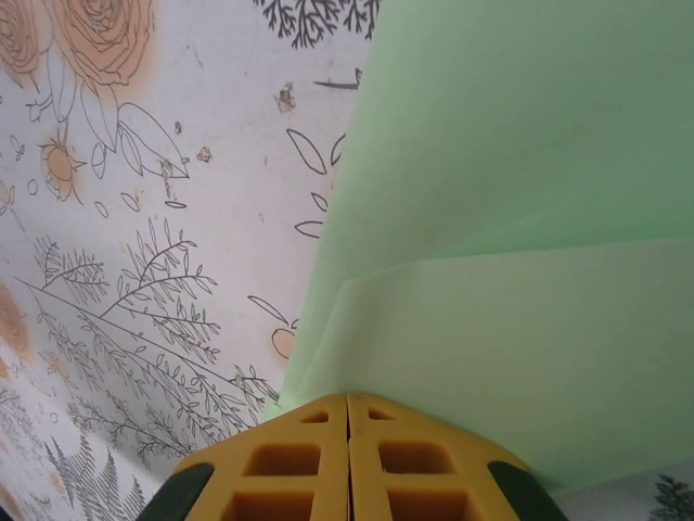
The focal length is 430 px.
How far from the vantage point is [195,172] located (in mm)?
95

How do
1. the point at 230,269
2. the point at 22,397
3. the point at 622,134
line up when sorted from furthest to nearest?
the point at 22,397 > the point at 230,269 > the point at 622,134

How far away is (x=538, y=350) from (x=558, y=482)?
24 mm

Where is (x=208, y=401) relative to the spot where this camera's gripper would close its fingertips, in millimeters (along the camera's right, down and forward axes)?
(-42, 7, 32)

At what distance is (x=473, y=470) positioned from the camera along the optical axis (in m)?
0.06

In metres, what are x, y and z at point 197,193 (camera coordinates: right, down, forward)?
(-0.034, -0.015, 0.097)

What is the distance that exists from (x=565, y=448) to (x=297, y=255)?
0.06m

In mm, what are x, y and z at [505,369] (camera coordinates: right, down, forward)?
(25, 18, 68)

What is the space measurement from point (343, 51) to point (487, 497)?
0.222 ft

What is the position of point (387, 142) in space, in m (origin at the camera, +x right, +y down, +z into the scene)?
(0.006, -0.019, 0.068)

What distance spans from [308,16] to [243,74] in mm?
17

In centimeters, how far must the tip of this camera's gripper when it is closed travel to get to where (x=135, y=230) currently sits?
7.5

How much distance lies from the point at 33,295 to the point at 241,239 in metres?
0.13

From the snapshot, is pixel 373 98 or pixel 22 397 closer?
pixel 373 98

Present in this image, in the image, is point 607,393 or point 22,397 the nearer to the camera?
point 607,393

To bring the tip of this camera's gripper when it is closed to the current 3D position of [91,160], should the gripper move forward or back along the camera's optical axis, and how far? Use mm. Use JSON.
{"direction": "forward", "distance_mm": 22}

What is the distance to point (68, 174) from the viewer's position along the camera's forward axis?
0.409ft

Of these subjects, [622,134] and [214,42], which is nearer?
[622,134]

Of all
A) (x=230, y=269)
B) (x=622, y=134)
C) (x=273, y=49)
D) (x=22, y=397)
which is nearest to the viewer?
(x=622, y=134)

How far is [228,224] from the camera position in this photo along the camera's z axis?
95 mm

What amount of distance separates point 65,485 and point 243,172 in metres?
0.26

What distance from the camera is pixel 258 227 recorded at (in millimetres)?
90

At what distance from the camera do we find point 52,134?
12.2 cm

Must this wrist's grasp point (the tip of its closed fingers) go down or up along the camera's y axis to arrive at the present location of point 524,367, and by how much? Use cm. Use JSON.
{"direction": "up", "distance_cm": 1.7}

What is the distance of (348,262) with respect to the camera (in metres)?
0.08

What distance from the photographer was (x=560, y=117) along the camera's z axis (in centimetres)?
5.5

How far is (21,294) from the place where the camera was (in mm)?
180
